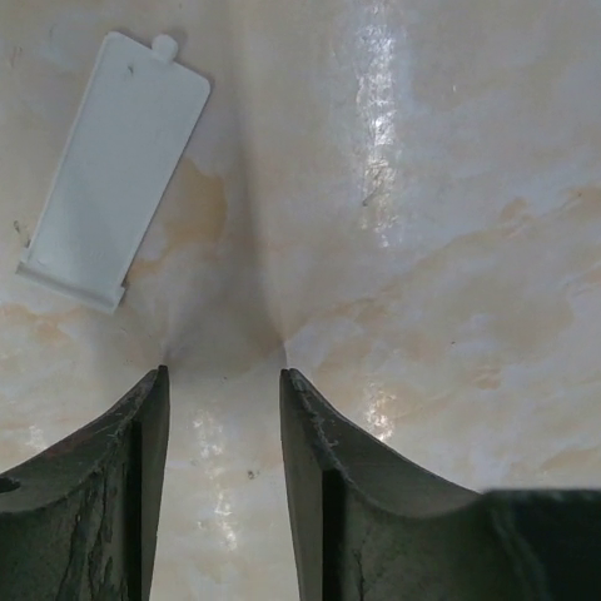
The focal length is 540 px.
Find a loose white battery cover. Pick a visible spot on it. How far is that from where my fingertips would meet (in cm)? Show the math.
Where the fingertips would meet: at (223, 379), depth ≈ 14.9 cm
Loose white battery cover: at (112, 170), depth ≈ 12.4 cm
Forward = object depth − fingertip depth = 12.4 − 14.9 = -2.5 cm
Right of the fingertips ≈ -2.5 cm
Down from the fingertips ≈ -5.1 cm
Straight-line distance = √(forward² + right² + down²) = √((-2.5)² + (-2.5)² + (-5.1)²) = 6.2 cm
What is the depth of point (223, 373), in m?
0.154
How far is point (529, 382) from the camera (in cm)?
16.1
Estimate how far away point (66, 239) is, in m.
0.132
